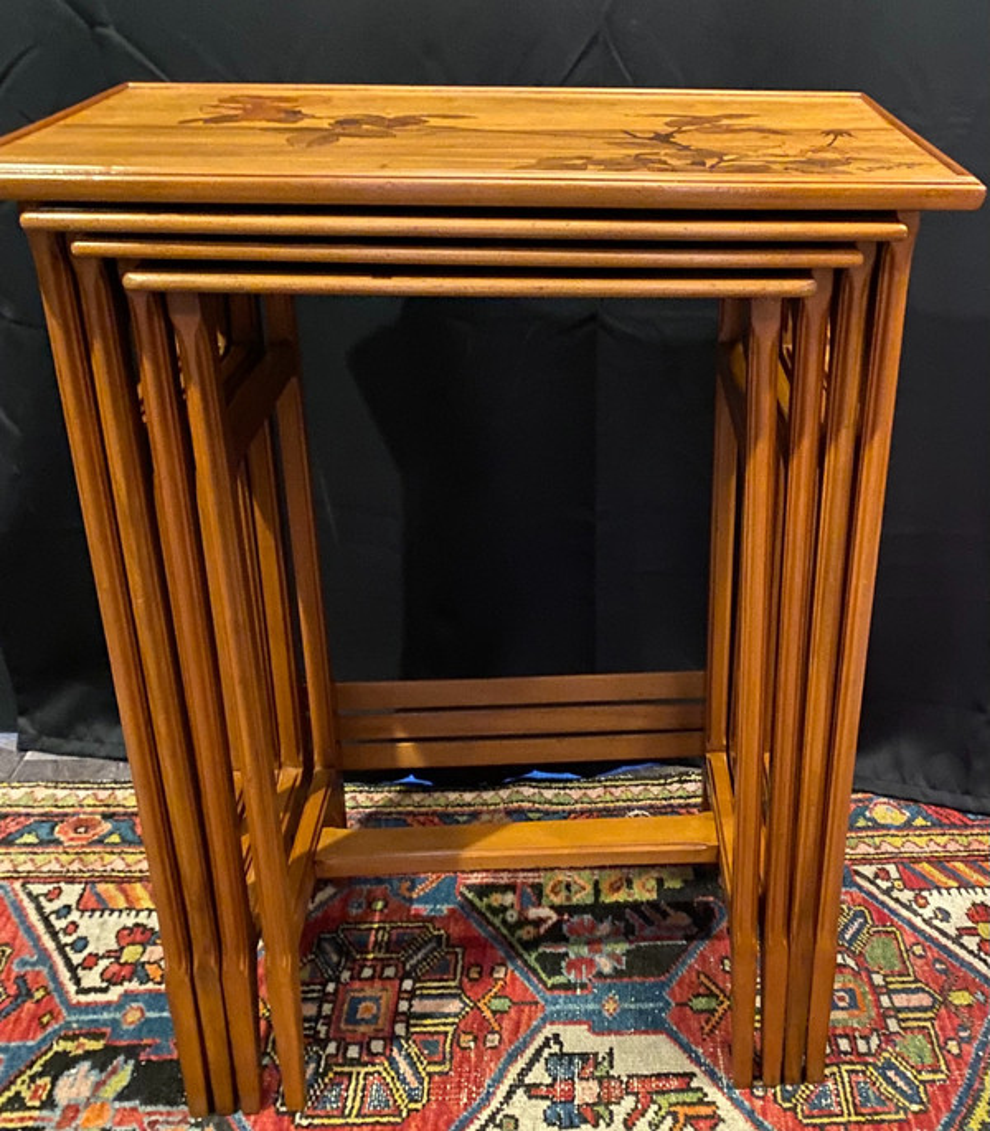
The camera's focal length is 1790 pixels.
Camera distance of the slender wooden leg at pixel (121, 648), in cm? around 126.7 cm
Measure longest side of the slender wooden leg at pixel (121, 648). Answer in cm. around 63.0 cm
